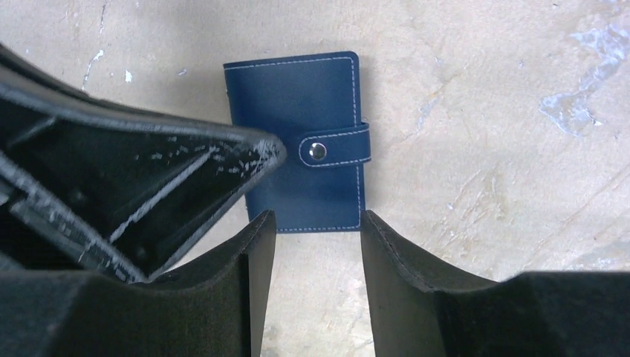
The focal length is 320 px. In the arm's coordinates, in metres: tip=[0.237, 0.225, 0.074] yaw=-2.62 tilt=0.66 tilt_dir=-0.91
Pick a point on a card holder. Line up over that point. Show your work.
Card holder: at (297, 111)
Going straight down, the gripper lands at: (326, 192)
Offset right in the image: about -0.016 m
Offset up in the image: about 0.046 m
Image right, in the arm's axes = (cos(yaw), sin(yaw)) = (cos(-2.62), sin(-2.62)) = (-0.867, -0.498)
Image up, in the arm's axes = (-sin(yaw), cos(yaw)) = (0.498, -0.867)
Move = offset right * image right + offset up * image up = -0.016 * (-0.867, -0.498) + 0.046 * (0.498, -0.867) = (0.037, -0.032) m
New position = tip + move = (0.237, 0.225) + (0.037, -0.032) = (0.274, 0.193) m
Distance to move = sqrt(0.037^2 + (-0.032)^2) = 0.049 m
Lined up to begin with (within 0.02 m)? 0.049 >= 0.02, so no
